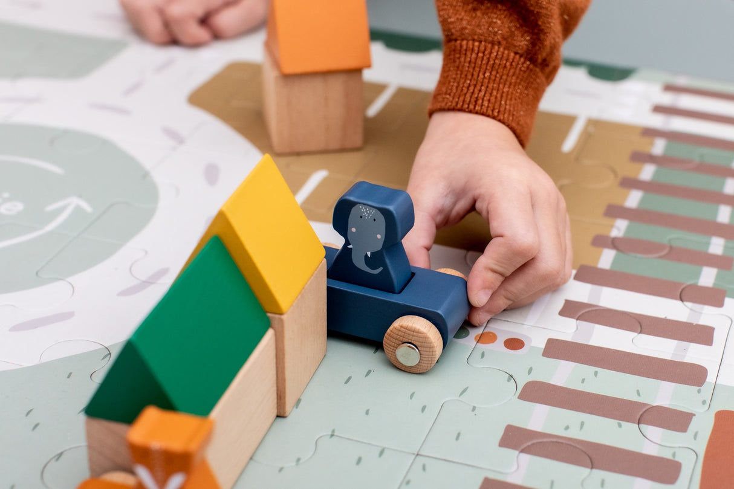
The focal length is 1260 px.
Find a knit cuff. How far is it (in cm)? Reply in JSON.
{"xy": [489, 84], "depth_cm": 61.4}
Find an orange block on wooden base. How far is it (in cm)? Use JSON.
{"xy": [312, 109], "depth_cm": 68.5}
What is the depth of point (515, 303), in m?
0.567
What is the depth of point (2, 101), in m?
0.731
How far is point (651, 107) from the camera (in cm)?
76.0
